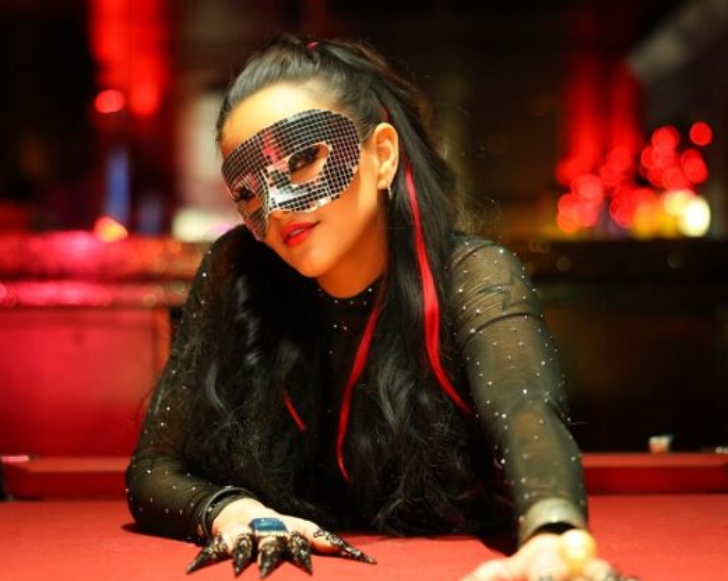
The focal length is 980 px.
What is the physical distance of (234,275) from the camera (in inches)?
79.4

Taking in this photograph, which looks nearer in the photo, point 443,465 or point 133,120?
point 443,465

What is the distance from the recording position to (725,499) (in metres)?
2.10

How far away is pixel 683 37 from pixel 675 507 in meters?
7.70

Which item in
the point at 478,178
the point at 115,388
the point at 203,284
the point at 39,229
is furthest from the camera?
the point at 478,178

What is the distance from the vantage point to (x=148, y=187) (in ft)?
32.6

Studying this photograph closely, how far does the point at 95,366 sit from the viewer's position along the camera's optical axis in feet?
13.1

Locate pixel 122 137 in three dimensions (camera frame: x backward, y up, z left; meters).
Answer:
(-9.63, 1.48, 2.34)

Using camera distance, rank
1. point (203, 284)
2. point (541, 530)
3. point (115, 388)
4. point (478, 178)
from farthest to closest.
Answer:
point (478, 178), point (115, 388), point (203, 284), point (541, 530)

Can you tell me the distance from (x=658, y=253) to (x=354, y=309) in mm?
2570

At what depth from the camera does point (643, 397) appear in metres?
4.23

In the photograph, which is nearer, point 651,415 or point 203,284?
point 203,284

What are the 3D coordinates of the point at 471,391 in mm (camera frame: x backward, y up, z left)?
(-1681, -174, -185)

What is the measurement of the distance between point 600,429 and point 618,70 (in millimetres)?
6013

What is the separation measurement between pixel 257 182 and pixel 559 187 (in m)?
8.82

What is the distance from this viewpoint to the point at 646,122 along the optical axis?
406 inches

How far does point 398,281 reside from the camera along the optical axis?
1814 mm

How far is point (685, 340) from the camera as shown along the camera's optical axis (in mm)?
4220

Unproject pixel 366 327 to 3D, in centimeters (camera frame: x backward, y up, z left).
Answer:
(-186, -7, -1)

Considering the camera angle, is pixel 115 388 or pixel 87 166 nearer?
pixel 115 388

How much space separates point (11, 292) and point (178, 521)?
2.57 metres

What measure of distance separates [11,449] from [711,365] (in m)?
2.93

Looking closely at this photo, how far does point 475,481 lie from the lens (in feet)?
5.94
